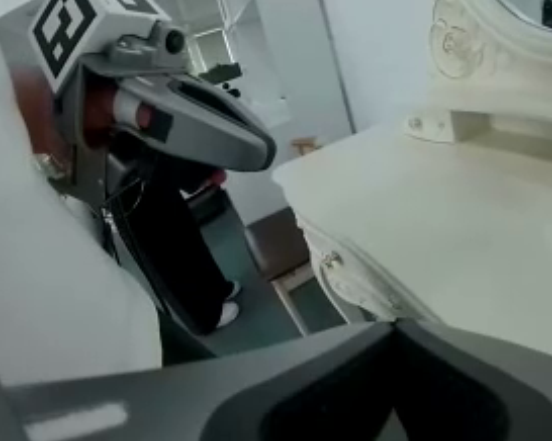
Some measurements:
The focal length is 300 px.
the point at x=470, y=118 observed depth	50.9 cm
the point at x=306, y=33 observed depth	121.6 cm
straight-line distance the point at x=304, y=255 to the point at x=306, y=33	94.7 cm
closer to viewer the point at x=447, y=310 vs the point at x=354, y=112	the point at x=447, y=310
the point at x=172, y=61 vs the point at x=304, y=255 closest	the point at x=172, y=61
